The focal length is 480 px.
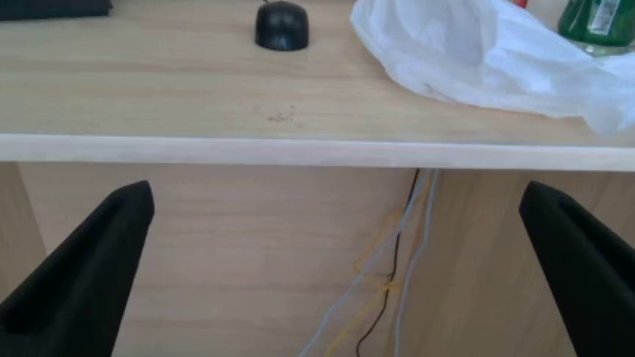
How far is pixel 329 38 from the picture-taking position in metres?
0.484

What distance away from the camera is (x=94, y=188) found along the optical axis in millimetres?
825

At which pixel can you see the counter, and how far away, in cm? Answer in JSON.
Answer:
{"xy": [130, 105], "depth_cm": 33.4}

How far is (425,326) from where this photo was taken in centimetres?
89.9

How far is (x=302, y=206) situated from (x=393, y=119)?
57.7 centimetres

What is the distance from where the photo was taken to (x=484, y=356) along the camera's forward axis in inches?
27.22

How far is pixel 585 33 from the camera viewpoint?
18.91 inches

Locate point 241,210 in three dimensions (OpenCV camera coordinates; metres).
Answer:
(-0.144, 0.065, 0.902)

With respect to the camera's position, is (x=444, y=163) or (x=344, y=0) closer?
(x=444, y=163)

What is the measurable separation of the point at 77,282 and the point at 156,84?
0.303 meters

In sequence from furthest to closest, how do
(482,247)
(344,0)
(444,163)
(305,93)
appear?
(482,247) > (344,0) > (305,93) > (444,163)

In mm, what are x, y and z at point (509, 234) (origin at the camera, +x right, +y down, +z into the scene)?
(254, 76, 635)

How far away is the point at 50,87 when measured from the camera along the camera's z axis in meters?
0.347

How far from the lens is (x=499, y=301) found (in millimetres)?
657

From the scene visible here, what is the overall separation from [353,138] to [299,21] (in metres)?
0.181

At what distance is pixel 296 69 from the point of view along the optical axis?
0.410 metres

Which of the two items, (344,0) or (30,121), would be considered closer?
(30,121)

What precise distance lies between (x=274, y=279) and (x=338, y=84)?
69.7 centimetres
